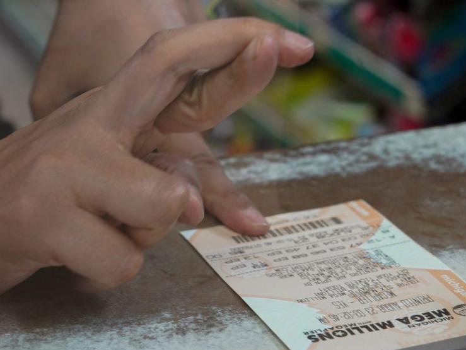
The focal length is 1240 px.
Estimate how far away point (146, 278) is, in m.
0.485
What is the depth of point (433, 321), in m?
0.445
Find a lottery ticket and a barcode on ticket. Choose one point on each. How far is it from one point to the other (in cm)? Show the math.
Lottery ticket: pixel (345, 283), depth: about 47.3 cm
Barcode on ticket: pixel (291, 230), depth: about 52.4 cm
Difference in the image plane: about 2.8 cm
Depth difference = 52.4 - 47.3 = 5.1 cm
Total distance = sqrt(difference in the image plane^2 + depth difference^2) = sqrt(2.8^2 + 5.1^2) = 5.8 cm
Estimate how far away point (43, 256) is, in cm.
44.1
